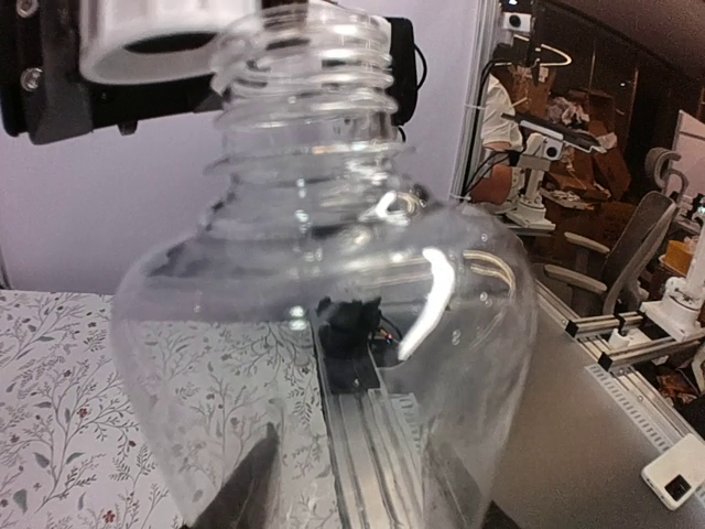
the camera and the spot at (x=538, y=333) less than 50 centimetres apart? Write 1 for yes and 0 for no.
0

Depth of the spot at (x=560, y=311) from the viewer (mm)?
Roughly 740 millimetres from the viewpoint.

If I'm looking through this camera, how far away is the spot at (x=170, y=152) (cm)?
Estimated at 59.8 centimetres.

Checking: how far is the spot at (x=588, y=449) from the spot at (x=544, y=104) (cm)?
Somewhere around 396.6 centimetres.

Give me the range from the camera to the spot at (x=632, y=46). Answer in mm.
Close to 3173 millimetres.

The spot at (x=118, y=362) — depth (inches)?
It's about 18.4 inches away.

